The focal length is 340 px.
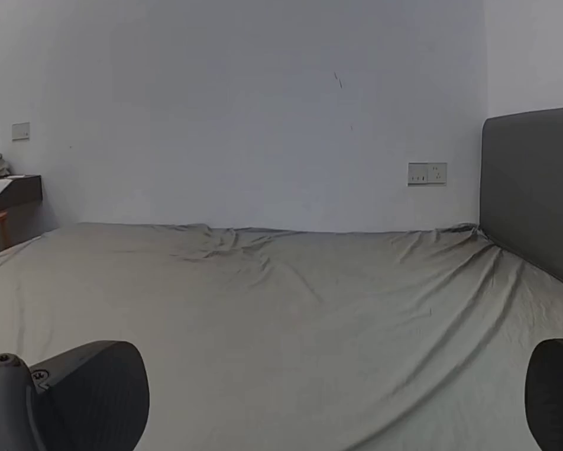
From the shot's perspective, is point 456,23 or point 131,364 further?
point 456,23

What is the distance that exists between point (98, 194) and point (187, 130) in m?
0.604

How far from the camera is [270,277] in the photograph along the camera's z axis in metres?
0.987

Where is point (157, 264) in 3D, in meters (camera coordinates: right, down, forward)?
(-0.414, 0.135, 1.084)

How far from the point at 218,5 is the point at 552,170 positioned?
4.861 ft

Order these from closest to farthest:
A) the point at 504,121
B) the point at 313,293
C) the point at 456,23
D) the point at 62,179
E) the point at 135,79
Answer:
the point at 313,293 → the point at 504,121 → the point at 456,23 → the point at 135,79 → the point at 62,179

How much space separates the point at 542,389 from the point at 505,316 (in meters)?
0.734

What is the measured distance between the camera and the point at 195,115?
56.01 inches

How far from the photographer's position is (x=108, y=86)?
4.748 ft

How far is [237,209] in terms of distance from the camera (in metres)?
1.497

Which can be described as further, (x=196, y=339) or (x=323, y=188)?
(x=323, y=188)

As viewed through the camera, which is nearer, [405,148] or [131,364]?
[131,364]

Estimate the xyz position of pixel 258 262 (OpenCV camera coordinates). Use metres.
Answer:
(-0.078, 0.122, 1.109)

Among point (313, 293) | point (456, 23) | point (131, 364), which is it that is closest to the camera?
point (131, 364)

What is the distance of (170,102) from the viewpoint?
4.674 ft

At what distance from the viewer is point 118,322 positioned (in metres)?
0.715

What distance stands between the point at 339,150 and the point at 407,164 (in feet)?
0.978

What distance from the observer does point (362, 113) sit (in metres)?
1.318

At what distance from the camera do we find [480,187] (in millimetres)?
1265

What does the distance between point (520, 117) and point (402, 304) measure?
0.764 m

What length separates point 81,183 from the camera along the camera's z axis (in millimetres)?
1588

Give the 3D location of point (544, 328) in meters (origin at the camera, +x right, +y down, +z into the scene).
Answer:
(0.548, 0.247, 0.552)

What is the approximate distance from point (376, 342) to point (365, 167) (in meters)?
0.901
